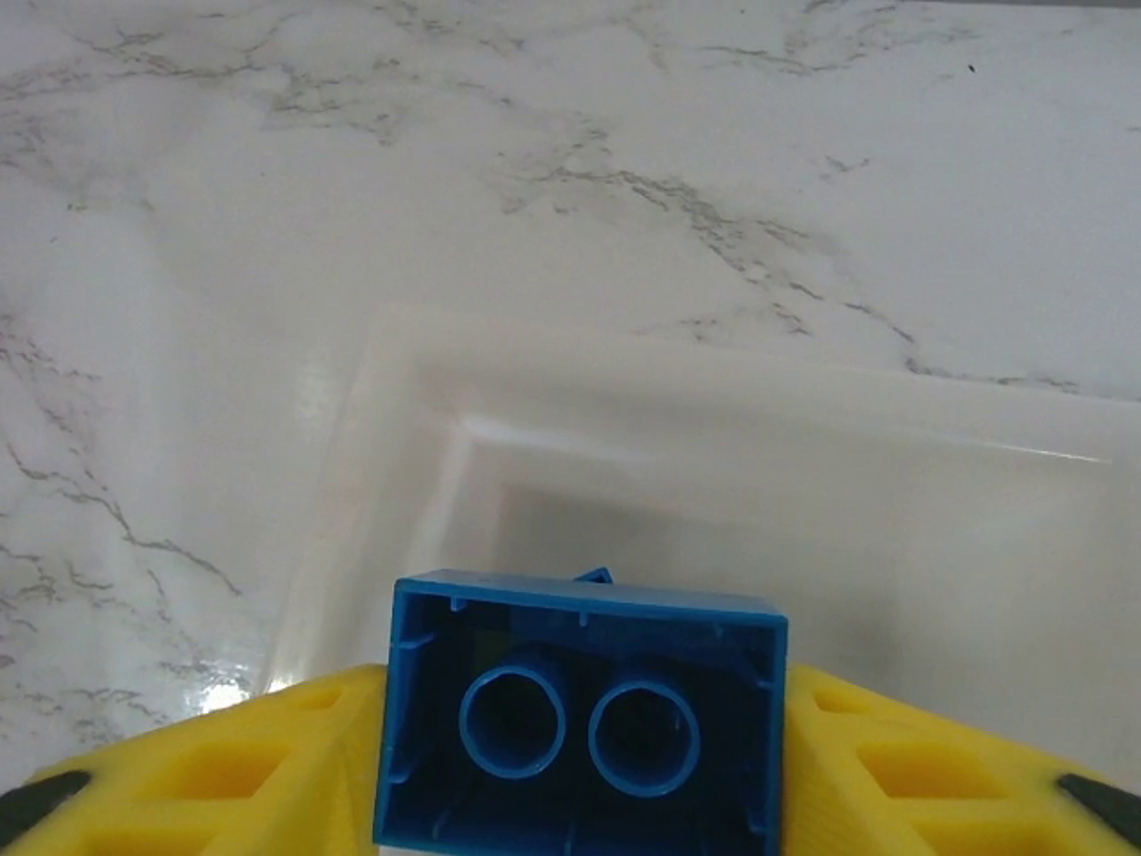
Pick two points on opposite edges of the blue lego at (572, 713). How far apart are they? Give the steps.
True span ≈ 4.7 cm
Edges: (385, 706), (782, 722)
Span in the image = √((782 − 385)² + (722 − 706)²) = 397 px
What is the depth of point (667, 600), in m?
0.097
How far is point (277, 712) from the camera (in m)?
0.076
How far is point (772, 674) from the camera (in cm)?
8.2
